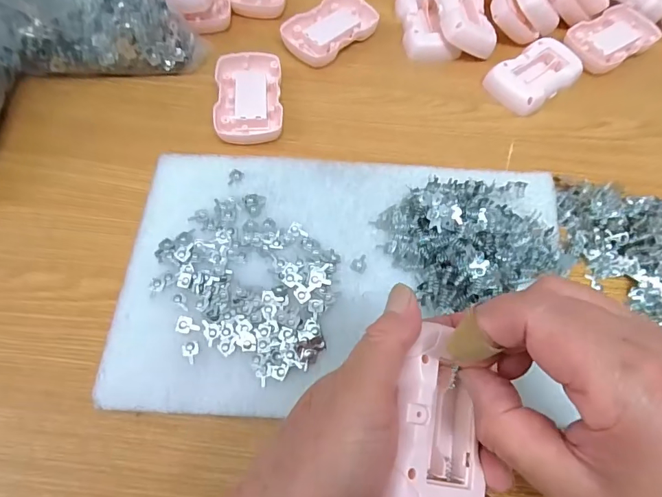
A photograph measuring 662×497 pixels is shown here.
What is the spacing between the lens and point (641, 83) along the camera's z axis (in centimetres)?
40.3

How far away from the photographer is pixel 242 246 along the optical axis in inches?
11.90

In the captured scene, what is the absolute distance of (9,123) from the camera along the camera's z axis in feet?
1.154

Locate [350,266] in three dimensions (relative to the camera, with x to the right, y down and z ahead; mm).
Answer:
(14, 13, 298)

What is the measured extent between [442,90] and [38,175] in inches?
13.45

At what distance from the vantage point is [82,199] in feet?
1.062

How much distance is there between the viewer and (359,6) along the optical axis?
41.3 centimetres

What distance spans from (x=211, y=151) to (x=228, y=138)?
0.67 inches

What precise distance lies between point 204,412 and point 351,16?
1.200 ft

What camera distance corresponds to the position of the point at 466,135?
368mm

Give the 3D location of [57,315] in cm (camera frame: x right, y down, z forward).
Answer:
(-18.2, 4.5, 28.6)

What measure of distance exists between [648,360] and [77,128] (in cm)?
39.9

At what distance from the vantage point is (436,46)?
399 mm

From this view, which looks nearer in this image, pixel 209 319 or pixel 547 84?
pixel 209 319

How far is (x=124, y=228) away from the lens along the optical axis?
0.316 m

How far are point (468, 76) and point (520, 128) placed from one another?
71 millimetres

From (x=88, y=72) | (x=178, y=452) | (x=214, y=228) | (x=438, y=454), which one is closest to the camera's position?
(x=438, y=454)

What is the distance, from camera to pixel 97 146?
0.346 meters

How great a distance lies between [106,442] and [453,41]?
15.98 inches

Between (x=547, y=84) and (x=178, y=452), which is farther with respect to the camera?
(x=547, y=84)

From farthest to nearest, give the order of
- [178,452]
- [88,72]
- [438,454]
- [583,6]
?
[583,6] → [88,72] → [178,452] → [438,454]

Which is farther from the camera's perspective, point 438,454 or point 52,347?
point 52,347

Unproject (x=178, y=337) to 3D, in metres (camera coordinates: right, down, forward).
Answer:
(-0.097, 0.056, 0.272)
